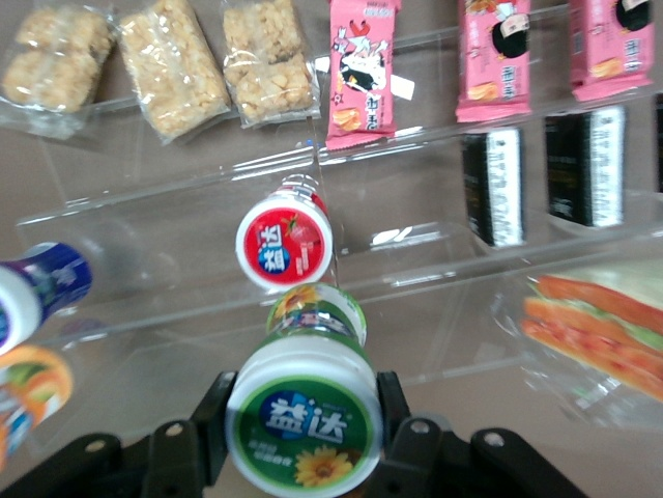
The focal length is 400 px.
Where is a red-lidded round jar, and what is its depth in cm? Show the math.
Pixel: (283, 241)
Endpoints: (236, 254), (328, 223)
Span in pixels = sqrt((328 - 236)^2 + (254 - 223)^2) = 97 px
Physical span ≈ 5.5 cm
Distance from the camera = focal length * physical span / span in pixels = 400 * 5.5 / 97 = 22.7 cm
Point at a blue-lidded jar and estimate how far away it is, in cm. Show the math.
Pixel: (39, 287)
Endpoints: (9, 261), (49, 316)
Span in pixels = sqrt((49 - 9)^2 + (316 - 261)^2) = 68 px
Physical span ≈ 4.1 cm
Distance from the camera = focal length * physical span / span in pixels = 400 * 4.1 / 68 = 24.1 cm
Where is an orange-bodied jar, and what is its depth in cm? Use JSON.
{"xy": [33, 383], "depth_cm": 23.3}
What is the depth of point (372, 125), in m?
0.315
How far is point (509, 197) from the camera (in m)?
0.250
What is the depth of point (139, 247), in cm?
39.0
